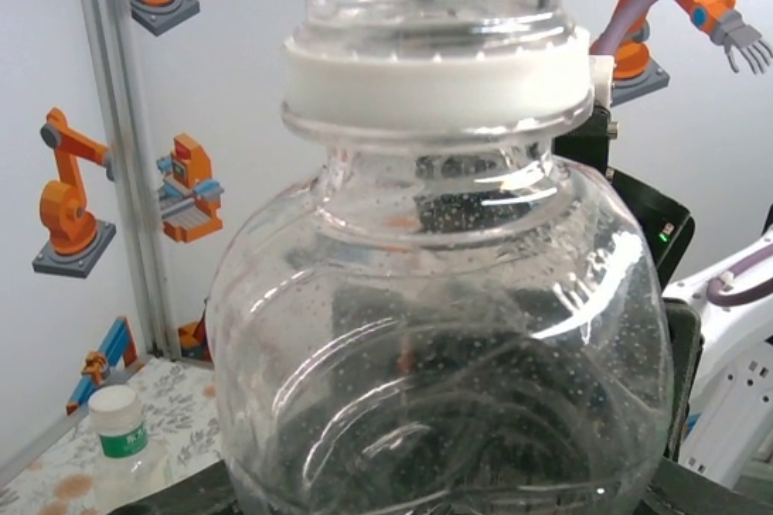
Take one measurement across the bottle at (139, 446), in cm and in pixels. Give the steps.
Real span ≈ 6.0 cm
Endpoints: (102, 452), (165, 443)
Span in pixels = √((165 - 102)² + (452 - 443)²) = 64 px
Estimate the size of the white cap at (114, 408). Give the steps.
Real span ≈ 4.8 cm
Endpoints: (110, 385), (120, 435)
Span in pixels = √((120 - 110)² + (435 - 385)²) = 51 px
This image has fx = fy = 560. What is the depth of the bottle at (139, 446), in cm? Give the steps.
Distance from the camera = focal length × real span / span in pixels = 560 × 6.0 / 64 = 52.5 cm
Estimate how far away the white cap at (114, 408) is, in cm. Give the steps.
Distance from the camera = focal length × real span / span in pixels = 560 × 4.8 / 51 = 52.7 cm
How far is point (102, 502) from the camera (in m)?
0.542
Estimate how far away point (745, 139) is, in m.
0.652
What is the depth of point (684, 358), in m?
0.153
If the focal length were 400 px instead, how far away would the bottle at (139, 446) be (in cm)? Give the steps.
Distance from the camera = focal length × real span / span in pixels = 400 × 6.0 / 64 = 37.5 cm
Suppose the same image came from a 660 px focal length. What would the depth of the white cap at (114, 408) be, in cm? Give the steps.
Distance from the camera = focal length × real span / span in pixels = 660 × 4.8 / 51 = 62.1 cm
